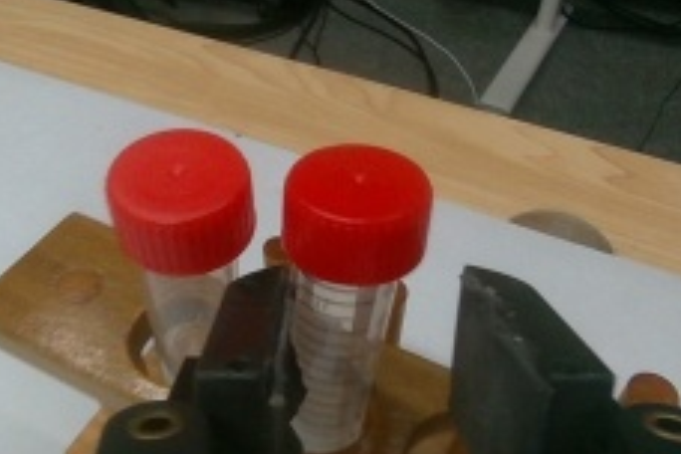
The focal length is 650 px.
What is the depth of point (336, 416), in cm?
10.9
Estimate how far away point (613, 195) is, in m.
0.31
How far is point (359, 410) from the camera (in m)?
0.11
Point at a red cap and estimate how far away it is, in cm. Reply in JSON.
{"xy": [180, 192], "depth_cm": 8.9}
